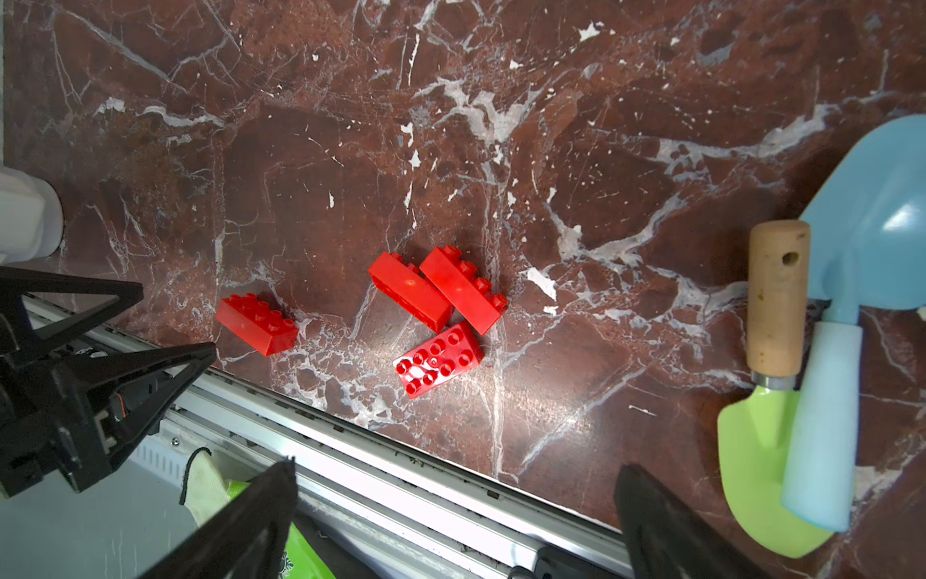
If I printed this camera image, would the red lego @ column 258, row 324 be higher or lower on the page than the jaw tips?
higher
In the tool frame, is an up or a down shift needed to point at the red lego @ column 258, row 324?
down
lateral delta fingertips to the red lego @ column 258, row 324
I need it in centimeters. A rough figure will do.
left by 16 centimeters
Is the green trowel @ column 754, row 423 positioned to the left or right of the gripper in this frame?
right
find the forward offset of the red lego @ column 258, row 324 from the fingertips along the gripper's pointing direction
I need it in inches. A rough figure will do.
7 inches
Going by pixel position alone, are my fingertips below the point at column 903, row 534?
no
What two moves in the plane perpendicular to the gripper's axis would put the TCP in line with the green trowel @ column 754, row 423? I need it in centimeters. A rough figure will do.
right by 19 centimeters, then down by 7 centimeters
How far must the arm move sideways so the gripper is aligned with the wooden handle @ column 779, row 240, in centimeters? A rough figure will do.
right by 17 centimeters
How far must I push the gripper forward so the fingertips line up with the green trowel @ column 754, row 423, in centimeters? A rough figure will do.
8 centimeters
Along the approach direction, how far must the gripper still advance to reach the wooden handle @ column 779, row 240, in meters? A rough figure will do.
0.10 meters
